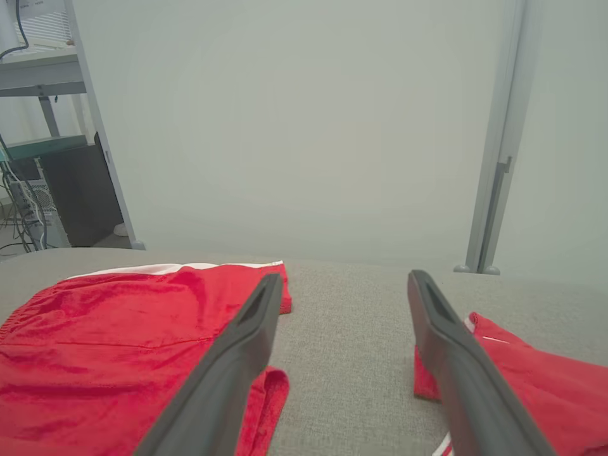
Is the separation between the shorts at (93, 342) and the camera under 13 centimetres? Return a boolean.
False
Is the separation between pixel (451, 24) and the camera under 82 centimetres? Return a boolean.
True
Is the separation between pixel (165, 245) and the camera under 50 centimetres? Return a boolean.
False
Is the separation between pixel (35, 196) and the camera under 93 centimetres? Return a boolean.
False
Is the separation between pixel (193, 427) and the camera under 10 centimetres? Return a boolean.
True
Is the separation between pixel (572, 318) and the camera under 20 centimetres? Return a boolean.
False
